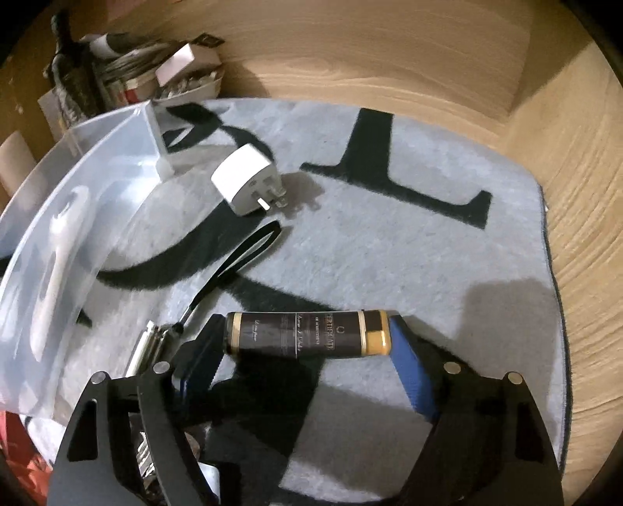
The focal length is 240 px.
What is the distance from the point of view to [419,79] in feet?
0.743

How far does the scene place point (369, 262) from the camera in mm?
140

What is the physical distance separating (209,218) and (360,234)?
0.344 feet

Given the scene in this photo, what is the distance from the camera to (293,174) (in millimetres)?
183

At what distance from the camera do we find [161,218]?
0.530ft

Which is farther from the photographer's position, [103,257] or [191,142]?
[191,142]

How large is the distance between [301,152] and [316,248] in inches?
4.09

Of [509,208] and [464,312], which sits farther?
[509,208]

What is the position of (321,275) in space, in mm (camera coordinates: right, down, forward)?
(9, 10, 136)

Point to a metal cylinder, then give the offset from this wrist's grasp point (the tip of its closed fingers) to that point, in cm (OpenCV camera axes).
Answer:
(146, 346), offset (-8.5, 1.0, -2.9)

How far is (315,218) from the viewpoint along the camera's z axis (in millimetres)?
159

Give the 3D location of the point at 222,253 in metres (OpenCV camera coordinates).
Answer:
(-0.051, -0.003, 0.144)

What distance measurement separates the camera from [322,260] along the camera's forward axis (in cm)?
14.1

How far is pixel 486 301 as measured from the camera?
123 millimetres

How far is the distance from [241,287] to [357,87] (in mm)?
307

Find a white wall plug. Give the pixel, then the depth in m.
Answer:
[249, 183], 0.140 m

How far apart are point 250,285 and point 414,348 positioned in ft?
0.300

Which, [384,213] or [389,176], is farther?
[389,176]

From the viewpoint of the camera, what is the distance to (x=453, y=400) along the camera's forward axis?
5.5 cm
